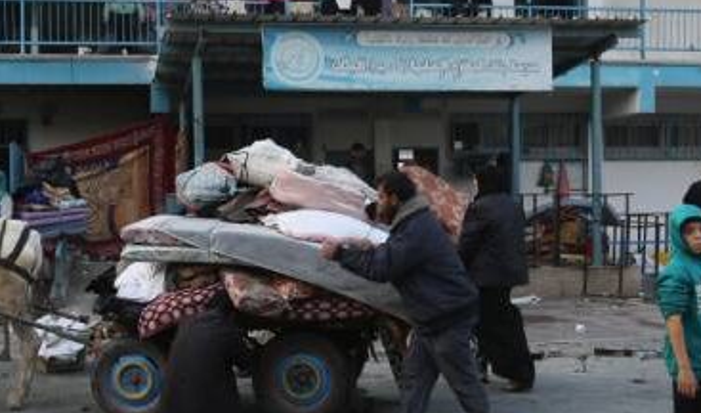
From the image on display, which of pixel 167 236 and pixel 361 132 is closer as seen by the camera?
pixel 167 236

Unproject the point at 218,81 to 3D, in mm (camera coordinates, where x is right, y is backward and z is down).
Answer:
(-2081, -17344, -1969)

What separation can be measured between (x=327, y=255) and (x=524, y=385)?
122 inches

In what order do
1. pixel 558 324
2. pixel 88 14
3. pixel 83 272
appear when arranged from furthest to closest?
pixel 88 14 > pixel 83 272 > pixel 558 324

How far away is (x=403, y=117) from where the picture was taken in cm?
2097

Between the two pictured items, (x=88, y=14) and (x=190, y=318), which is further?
(x=88, y=14)

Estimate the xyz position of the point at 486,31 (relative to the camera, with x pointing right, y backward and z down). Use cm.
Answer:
(171, -1429, -222)

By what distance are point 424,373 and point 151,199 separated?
38.2ft

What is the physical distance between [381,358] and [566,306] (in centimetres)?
562

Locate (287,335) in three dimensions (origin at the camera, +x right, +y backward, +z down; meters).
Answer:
(-0.45, -7.78, 0.91)

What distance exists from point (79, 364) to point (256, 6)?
29.6ft

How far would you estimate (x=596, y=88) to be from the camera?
16.4 metres

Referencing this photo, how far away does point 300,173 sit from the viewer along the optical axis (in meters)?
8.40

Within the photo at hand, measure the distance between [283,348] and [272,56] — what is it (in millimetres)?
6384

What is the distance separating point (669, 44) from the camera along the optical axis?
875 inches

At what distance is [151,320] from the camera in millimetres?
7528

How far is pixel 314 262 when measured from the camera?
742 cm

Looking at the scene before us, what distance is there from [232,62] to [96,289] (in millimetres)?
7451

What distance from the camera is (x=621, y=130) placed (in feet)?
73.2

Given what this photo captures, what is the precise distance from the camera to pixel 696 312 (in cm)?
575

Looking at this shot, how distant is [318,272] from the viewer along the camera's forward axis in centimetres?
742

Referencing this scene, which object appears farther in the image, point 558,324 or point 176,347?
point 558,324

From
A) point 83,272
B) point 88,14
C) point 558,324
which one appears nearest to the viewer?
point 558,324
